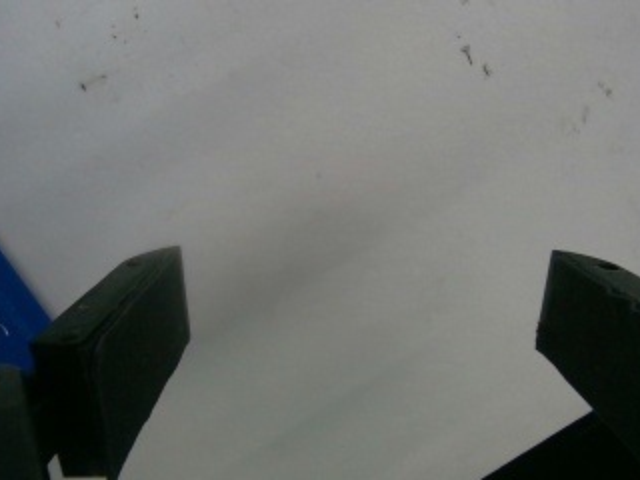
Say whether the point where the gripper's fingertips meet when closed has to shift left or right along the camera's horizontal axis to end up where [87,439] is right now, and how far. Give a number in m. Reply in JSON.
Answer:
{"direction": "left", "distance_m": 0.044}

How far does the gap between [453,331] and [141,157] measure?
142mm

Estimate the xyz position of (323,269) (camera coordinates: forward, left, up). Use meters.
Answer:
(0.173, -0.001, -0.012)

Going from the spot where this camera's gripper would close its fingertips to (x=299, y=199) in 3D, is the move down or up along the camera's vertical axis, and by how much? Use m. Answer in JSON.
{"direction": "up", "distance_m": 0.024}

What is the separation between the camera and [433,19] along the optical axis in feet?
0.55

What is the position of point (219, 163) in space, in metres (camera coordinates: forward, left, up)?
(0.164, 0.038, 0.029)

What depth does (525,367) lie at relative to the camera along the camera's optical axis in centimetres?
18.8

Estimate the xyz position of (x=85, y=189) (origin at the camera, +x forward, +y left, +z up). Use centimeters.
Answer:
(16.0, 8.7, 1.9)

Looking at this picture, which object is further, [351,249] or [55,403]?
[351,249]

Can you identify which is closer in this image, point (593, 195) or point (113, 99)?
point (113, 99)

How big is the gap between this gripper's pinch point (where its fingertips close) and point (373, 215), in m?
0.06

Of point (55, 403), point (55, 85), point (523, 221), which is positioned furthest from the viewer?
point (523, 221)

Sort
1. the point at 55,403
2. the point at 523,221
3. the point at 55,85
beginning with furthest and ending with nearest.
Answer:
the point at 523,221 > the point at 55,85 > the point at 55,403

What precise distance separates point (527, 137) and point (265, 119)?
4.15 inches

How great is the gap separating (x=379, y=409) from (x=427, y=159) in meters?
0.10

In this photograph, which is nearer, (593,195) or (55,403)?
(55,403)

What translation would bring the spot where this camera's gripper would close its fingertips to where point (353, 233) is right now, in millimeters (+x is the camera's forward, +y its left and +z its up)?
(59, -4, 10)

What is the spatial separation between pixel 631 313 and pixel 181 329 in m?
0.09

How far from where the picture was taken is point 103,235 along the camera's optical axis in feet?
0.53

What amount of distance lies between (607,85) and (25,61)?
0.22m

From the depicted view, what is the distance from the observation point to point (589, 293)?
0.08m

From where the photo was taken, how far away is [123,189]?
0.530ft

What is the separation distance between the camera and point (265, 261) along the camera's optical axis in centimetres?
17.0

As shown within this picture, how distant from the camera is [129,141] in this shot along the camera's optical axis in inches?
6.30

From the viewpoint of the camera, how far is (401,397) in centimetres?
18.3

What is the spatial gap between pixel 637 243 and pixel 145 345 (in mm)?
201

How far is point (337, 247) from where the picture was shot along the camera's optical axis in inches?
6.80
